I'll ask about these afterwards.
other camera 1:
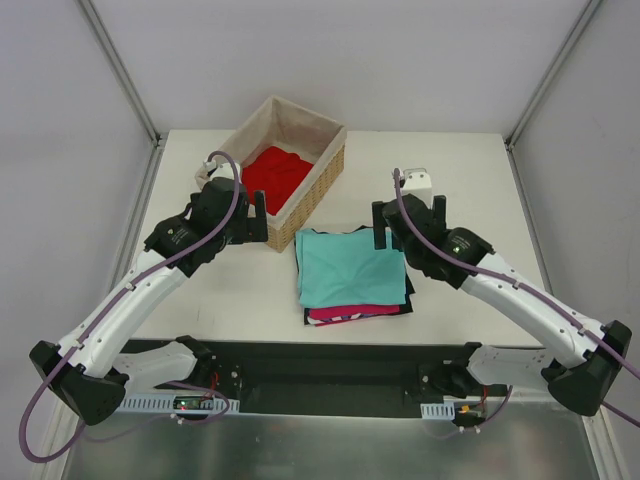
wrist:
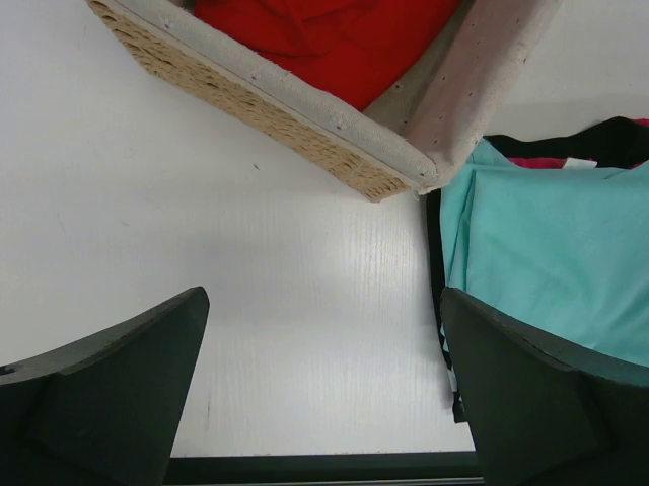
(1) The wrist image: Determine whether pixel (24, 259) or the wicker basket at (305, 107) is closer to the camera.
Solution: the wicker basket at (305, 107)
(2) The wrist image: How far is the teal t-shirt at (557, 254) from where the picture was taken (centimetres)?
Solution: ~30.2 cm
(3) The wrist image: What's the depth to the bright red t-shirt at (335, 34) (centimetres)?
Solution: ~33.2 cm
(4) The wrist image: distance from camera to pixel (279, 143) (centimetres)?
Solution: ~36.4 cm
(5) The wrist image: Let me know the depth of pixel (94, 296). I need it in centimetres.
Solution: ~35.8 cm
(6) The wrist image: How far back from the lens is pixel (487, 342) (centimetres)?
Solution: ~10.6 cm
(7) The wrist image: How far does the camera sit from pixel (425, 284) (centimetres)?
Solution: ~37.3 cm
